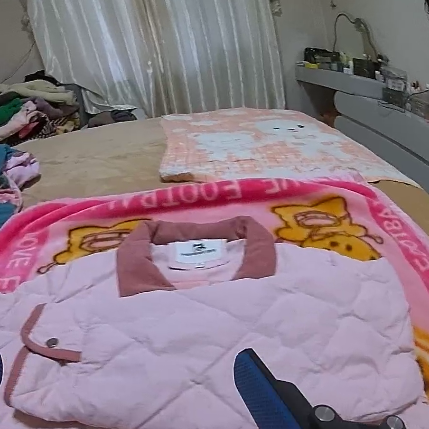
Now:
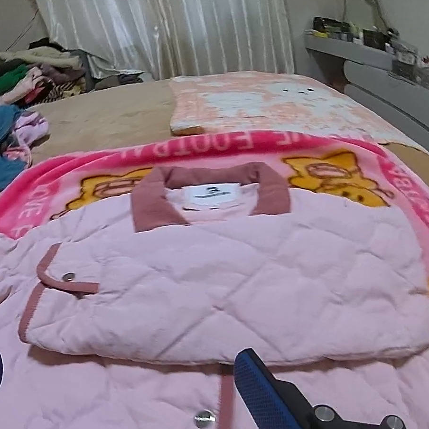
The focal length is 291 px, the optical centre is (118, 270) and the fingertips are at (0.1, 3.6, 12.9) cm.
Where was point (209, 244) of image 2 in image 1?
[190, 313]
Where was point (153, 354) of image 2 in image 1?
[132, 426]
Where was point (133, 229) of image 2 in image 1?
[117, 292]
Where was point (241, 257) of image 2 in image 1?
[221, 328]
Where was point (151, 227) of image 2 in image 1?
[134, 291]
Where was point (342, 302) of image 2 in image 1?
[322, 370]
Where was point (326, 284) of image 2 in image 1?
[306, 353]
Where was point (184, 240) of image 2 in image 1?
[166, 308]
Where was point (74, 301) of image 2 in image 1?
[57, 367]
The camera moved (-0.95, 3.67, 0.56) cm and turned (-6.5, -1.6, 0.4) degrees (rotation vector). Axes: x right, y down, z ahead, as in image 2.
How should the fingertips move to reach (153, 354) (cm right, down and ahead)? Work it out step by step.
Match in image 1: (132, 426)
Lens distortion: too large to triangulate
Depth ≈ 23.0 cm
Right of the camera ≈ 2.9 cm
Down from the camera ≈ 6.9 cm
Offset = (right, down, depth) − fingertips = (2.9, 6.9, 23.0) − (0.1, 3.6, 12.9) = (2.8, 3.3, 10.1) cm
Between the fingers? no
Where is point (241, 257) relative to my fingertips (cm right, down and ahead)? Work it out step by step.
Match in image 1: (221, 328)
Lens distortion: too large to triangulate
Depth ≈ 25.6 cm
Right of the camera ≈ 11.5 cm
Down from the camera ≈ -1.3 cm
Offset = (right, down, depth) − fingertips = (11.5, -1.3, 25.6) − (0.1, 3.6, 12.9) = (11.4, -4.9, 12.7) cm
Between the fingers? no
